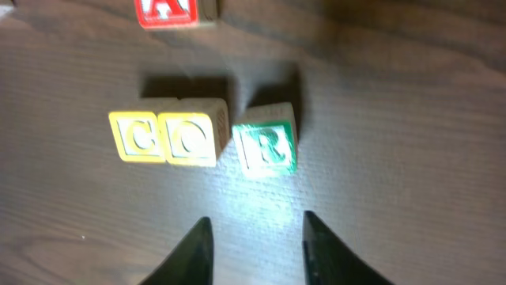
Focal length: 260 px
(1) Is the cube near 194,125 to be moved right or left in the image to line up with the gripper, which stays still?
Solution: right
(2) Does the gripper overshoot the cube near 194,125 with its fingertips when it advances 100 millimetres in its pointing direction?
Solution: yes
(3) So, is the block near 264,131 within 50 millimetres of the straight line the gripper's pointing along?
Solution: yes
(4) Should the gripper be moved down or up in the picture so that it moves toward the cube near 194,125?
Solution: up
